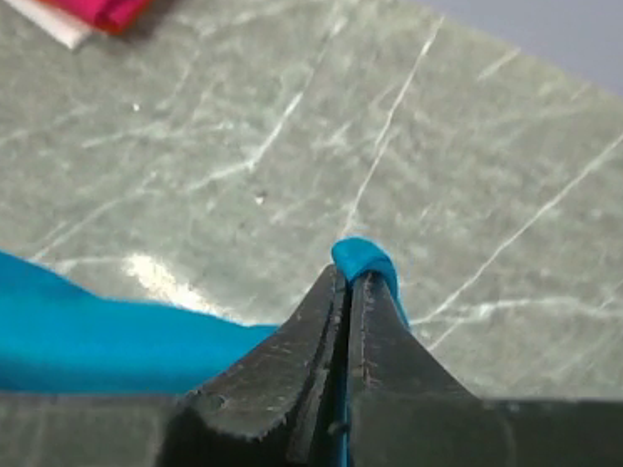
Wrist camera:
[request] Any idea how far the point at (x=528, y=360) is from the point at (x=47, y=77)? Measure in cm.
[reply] 57.2 centimeters.
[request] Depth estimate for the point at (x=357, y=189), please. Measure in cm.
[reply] 62.7 centimeters.
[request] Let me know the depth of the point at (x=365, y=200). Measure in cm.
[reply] 62.2 centimeters.
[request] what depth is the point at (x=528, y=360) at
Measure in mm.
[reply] 541 millimeters.
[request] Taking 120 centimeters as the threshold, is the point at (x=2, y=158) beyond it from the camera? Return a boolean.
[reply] False
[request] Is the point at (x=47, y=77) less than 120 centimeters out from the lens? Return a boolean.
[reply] True
